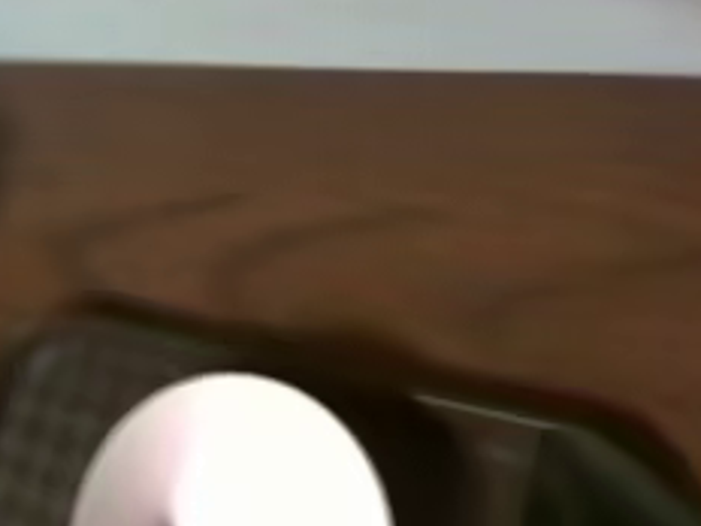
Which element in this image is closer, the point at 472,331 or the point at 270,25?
the point at 472,331

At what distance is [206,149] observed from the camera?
46.4 centimetres

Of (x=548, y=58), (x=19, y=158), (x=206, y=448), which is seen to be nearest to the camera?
(x=206, y=448)

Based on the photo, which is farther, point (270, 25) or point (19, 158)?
point (19, 158)

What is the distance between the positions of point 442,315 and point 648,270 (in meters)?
0.07

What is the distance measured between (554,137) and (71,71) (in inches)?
9.96

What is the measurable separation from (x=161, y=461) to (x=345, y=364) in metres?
0.08

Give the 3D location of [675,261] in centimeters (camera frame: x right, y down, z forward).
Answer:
(11.0, -0.2, 38.5)

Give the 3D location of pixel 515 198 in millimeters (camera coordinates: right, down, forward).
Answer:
(61, -26, 411)

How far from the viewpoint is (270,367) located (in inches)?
16.40

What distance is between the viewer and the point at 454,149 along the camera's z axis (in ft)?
1.39

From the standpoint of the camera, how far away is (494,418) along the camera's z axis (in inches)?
15.14

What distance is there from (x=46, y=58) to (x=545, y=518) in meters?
0.48

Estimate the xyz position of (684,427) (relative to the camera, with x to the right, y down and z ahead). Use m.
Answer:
(0.105, 0.052, 0.367)

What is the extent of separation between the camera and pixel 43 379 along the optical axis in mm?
448

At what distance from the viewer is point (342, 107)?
0.45 metres

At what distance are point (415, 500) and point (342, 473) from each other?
0.04 m

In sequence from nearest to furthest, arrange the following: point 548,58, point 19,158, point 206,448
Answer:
point 206,448, point 548,58, point 19,158

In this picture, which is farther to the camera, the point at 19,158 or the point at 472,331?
the point at 19,158

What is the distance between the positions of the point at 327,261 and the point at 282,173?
49 millimetres

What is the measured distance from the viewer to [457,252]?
40.9cm

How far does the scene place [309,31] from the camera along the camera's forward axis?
0.43 meters

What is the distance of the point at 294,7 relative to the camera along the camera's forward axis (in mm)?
414
